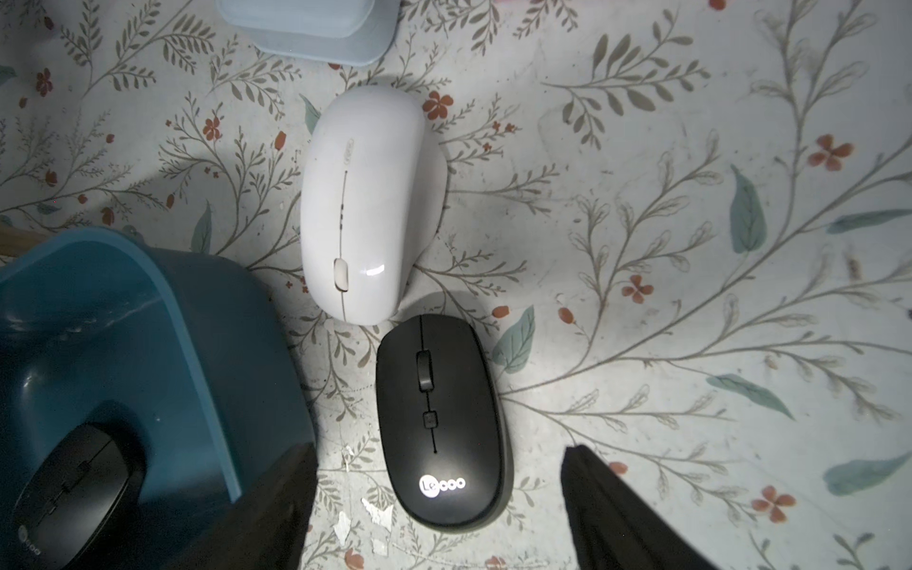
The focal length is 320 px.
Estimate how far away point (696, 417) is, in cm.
14.5
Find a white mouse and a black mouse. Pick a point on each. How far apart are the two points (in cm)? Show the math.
White mouse: pixel (375, 165), depth ≈ 14.1 cm
Black mouse: pixel (448, 454), depth ≈ 13.9 cm
Difference in the image plane ≈ 12.3 cm
Depth difference = 14.1 - 13.9 = 0.2 cm
Distance = sqrt(difference in the image plane^2 + depth difference^2) = sqrt(12.3^2 + 0.2^2) = 12.3 cm
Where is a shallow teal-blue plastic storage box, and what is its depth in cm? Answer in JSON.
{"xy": [144, 341], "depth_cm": 20.8}
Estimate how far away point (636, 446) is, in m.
0.151
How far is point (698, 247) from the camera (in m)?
0.142
